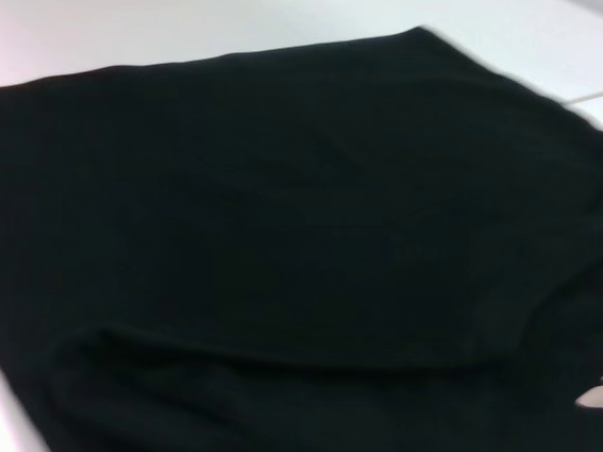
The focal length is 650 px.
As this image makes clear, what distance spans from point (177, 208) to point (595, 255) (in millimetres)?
248

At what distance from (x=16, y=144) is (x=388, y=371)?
0.27 m

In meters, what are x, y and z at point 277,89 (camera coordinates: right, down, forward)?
(-0.019, -0.108, 0.515)

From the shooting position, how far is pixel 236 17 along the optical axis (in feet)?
2.11

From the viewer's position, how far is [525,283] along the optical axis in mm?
360

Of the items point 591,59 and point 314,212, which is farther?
point 591,59

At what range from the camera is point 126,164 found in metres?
0.40

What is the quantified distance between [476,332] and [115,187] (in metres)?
0.22

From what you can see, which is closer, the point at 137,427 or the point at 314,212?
the point at 137,427

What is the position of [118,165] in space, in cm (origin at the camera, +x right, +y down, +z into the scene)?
(-11.1, -3.7, 39.6)

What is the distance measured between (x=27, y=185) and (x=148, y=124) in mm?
102

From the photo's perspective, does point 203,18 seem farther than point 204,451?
Yes

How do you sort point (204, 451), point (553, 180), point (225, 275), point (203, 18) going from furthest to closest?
point (203, 18) → point (553, 180) → point (225, 275) → point (204, 451)

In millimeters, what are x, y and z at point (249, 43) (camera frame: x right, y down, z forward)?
(-47, -167, 595)

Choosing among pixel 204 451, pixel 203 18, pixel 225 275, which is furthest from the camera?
pixel 203 18

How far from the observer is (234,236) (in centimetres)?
35.7

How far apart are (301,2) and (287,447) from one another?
0.58 metres

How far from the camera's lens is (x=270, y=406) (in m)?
0.26

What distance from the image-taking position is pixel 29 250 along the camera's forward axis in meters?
0.32

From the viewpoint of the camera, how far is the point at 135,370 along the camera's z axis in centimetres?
26.5

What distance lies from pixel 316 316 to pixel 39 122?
0.768 ft

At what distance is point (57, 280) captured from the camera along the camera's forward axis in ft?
1.01

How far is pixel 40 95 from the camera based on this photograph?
45.1cm
